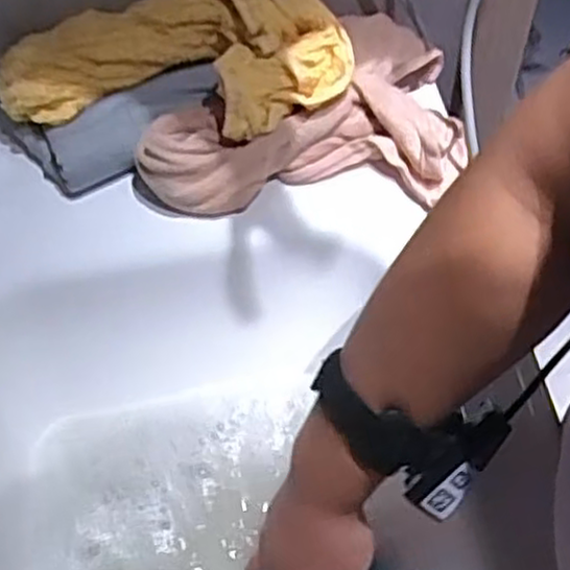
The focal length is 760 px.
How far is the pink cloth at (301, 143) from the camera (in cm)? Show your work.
Edge pixels: (135, 161), (466, 145)
Physical size: about 25.3 cm
Size in pixels = sqrt((466 - 135)^2 + (161 - 145)^2) = 331 px
Distance = focal length * physical size / size in pixels = 760 * 25.3 / 331 = 58.1 cm
